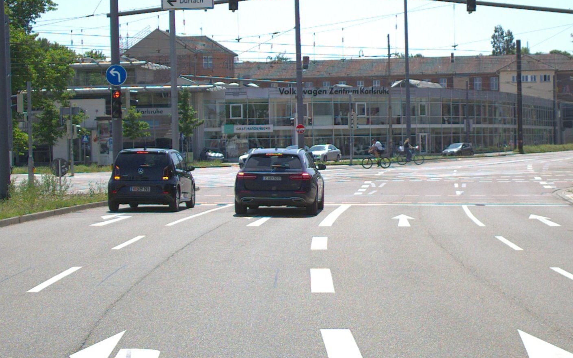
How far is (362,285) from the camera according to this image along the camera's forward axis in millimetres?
15542

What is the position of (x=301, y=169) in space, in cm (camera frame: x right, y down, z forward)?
(34, -22, 3025)

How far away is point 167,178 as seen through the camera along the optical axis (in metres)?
32.0

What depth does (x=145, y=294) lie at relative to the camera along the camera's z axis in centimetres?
1458

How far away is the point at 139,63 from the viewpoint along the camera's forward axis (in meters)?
39.9

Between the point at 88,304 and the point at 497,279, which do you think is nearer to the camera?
the point at 88,304

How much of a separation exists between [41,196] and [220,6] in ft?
34.6

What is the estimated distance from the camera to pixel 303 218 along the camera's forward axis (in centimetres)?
2913

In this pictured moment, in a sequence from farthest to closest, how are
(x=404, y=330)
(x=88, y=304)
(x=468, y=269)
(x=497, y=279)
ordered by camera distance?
(x=468, y=269) > (x=497, y=279) > (x=88, y=304) > (x=404, y=330)

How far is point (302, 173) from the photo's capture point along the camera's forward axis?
99.3 ft

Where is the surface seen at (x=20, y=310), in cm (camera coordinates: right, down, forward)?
(-251, 124, 1319)

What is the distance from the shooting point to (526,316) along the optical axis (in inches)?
507

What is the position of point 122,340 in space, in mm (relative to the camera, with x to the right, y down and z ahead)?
(-1289, 1265, 10985)

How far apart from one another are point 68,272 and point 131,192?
15.1 meters

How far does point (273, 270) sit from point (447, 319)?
5.06 metres

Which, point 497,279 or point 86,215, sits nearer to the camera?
point 497,279

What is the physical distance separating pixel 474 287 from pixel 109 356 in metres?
6.07

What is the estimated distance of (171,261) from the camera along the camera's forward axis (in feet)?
60.3

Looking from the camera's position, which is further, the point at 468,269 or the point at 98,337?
the point at 468,269

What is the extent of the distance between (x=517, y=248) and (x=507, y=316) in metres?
8.39

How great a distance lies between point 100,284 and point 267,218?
44.6 ft

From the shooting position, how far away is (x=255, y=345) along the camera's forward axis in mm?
11045

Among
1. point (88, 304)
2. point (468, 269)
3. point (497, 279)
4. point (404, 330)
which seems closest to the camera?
point (404, 330)
